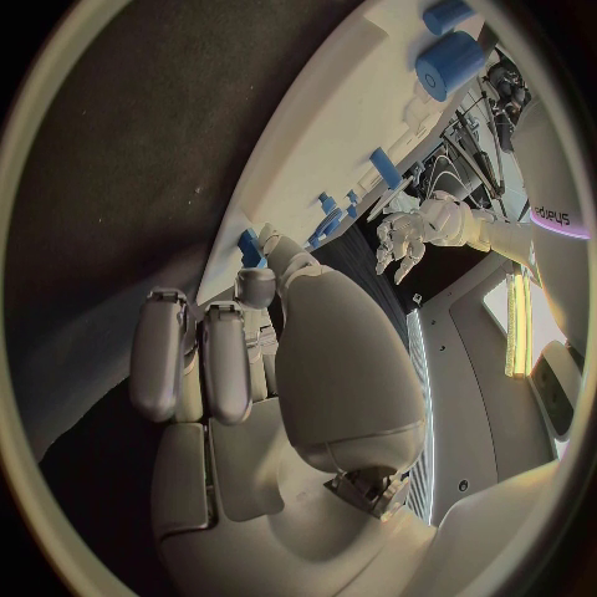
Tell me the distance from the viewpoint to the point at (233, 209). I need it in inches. roughly 3.8 in
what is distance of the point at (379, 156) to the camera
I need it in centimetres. roughly 12.7 cm
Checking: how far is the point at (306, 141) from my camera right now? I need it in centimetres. roughly 6.6 cm
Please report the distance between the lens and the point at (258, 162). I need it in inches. roughly 3.0 in
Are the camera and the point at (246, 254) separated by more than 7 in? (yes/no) no
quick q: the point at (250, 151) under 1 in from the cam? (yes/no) no
